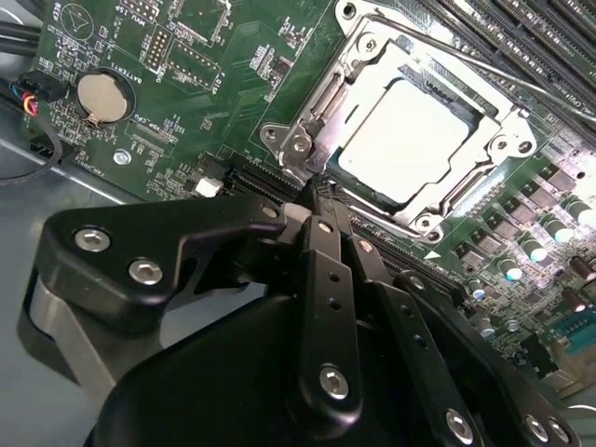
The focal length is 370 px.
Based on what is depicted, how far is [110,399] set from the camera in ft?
0.175

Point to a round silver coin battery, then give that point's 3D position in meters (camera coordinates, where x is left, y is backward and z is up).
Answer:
[100, 96], at (0.079, -0.148, 0.051)

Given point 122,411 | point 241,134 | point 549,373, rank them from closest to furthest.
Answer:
point 122,411, point 241,134, point 549,373

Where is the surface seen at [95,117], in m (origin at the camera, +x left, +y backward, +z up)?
(0.084, -0.152, 0.043)

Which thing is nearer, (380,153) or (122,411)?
(122,411)

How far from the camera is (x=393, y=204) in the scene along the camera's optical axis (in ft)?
0.561

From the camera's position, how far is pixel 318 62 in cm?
14.4

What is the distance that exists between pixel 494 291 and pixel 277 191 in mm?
132

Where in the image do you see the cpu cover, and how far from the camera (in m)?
(467,191), 0.164 m

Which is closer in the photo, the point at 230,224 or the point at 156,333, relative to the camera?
the point at 156,333

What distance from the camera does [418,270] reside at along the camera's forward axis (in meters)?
0.191

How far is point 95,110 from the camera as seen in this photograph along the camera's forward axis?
0.151m

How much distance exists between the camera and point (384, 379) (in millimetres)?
77

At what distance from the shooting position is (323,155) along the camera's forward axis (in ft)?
0.511

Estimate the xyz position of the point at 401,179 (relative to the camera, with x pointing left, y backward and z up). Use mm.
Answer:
(-46, -160, 18)

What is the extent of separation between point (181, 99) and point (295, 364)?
4.98 inches

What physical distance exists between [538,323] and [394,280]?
0.152 meters

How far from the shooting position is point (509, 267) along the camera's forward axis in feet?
0.603

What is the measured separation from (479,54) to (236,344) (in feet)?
0.446
